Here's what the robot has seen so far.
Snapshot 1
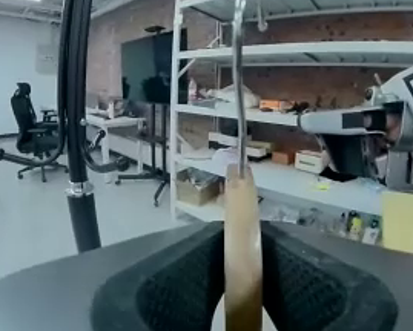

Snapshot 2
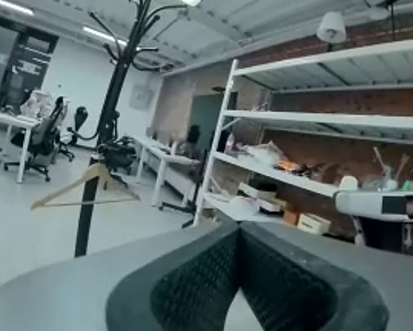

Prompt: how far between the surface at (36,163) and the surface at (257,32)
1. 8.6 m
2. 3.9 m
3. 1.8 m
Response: 2

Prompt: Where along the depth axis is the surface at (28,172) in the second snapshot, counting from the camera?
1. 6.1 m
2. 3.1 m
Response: 2

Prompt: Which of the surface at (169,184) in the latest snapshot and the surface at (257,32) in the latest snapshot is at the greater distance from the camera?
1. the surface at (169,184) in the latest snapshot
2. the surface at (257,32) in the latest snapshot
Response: 1

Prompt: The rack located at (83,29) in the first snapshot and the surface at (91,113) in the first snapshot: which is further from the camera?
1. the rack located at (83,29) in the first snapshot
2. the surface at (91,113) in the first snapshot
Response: 2

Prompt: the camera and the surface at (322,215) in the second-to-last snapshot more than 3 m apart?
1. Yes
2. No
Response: 2

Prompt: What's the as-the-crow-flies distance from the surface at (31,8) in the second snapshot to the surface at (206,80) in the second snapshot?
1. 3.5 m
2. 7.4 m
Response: 1

